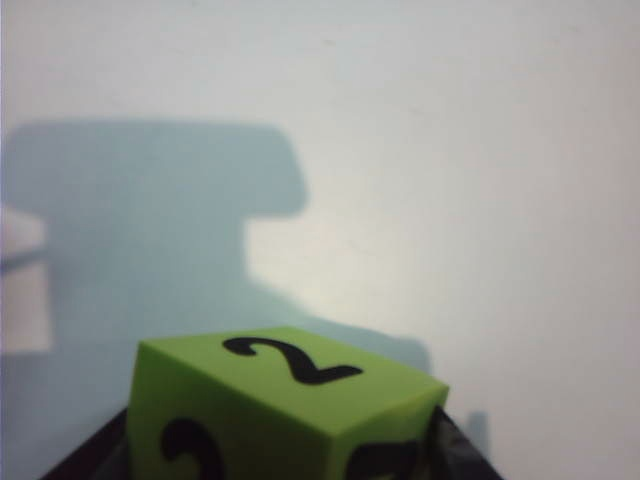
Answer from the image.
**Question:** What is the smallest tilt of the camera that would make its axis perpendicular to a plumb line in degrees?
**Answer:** 82 degrees

